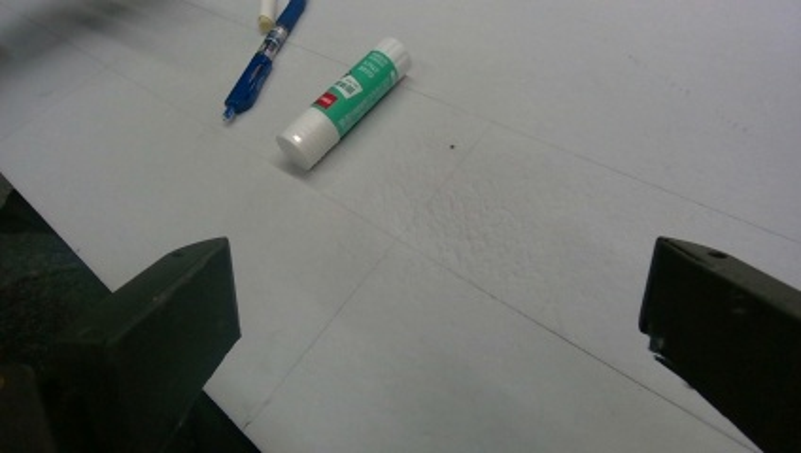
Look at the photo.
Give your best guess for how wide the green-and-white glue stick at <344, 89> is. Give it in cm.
Approx. 2.4 centimeters.
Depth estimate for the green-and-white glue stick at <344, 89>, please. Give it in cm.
Approx. 23.5 centimeters.
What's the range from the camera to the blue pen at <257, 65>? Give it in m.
Approx. 0.286 meters.
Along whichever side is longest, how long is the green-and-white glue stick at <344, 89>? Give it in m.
Approx. 0.098 meters.
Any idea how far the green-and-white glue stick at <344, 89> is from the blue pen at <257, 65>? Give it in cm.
Approx. 9.1 centimeters.
